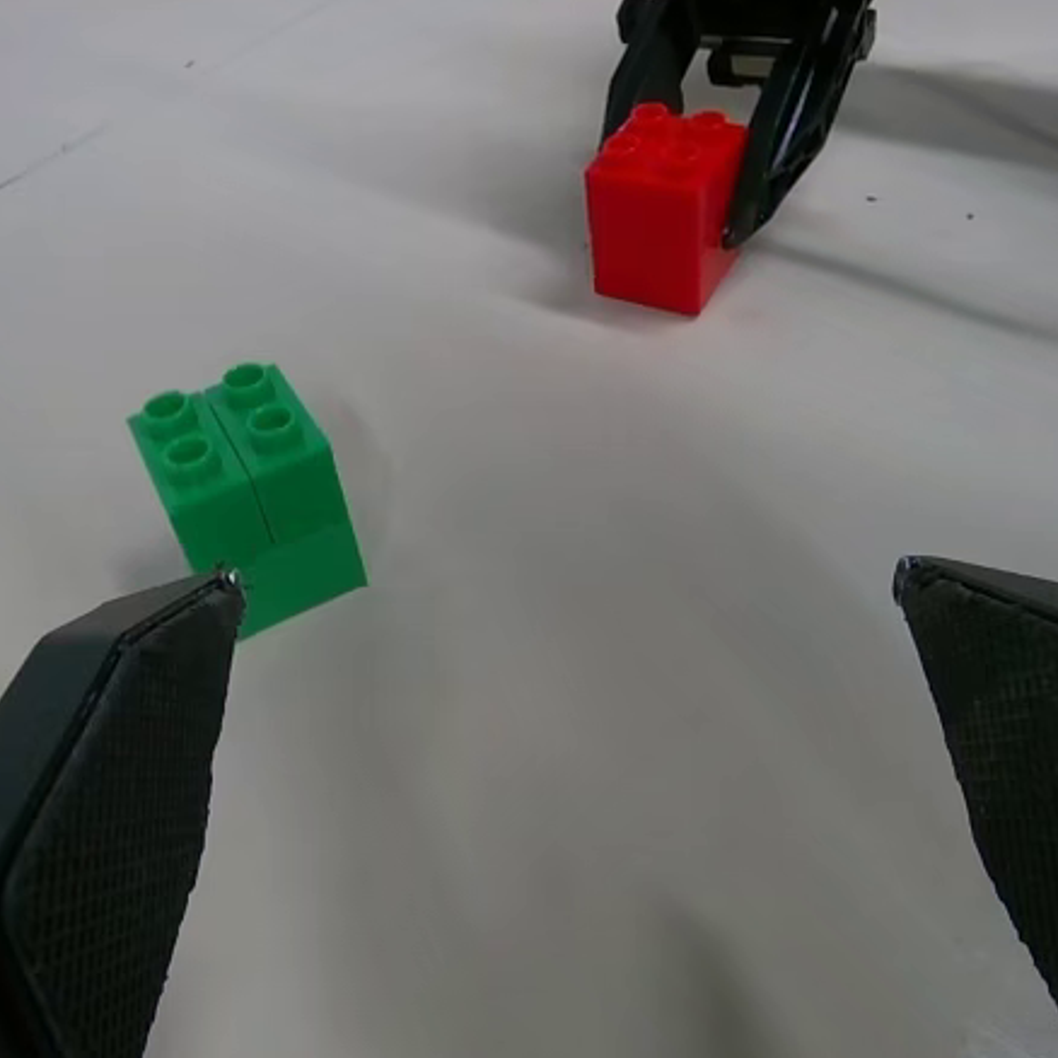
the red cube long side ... 4.9 cm
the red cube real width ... 3.4 cm
